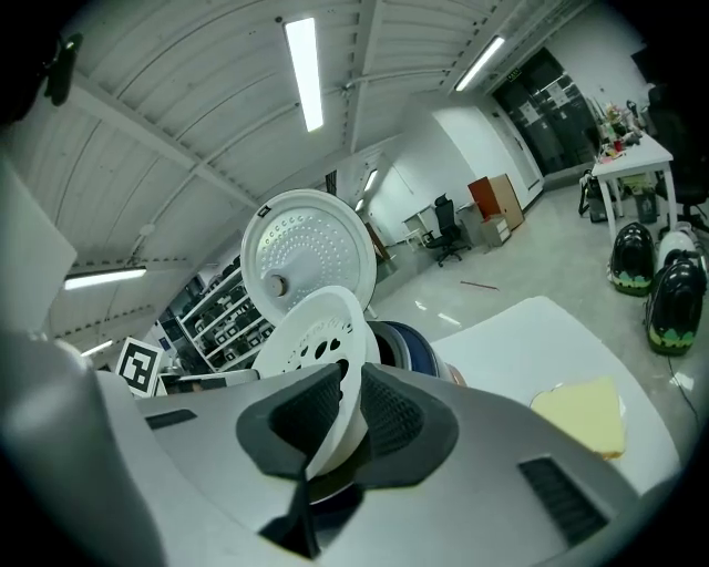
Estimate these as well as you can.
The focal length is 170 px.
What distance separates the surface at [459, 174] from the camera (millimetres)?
2289

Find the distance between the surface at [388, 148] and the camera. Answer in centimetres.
331.1

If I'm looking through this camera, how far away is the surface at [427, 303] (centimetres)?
204.3

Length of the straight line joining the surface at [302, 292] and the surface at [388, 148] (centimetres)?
445.2

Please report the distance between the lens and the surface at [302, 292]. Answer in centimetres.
30.2

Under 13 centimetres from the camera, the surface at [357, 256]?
no

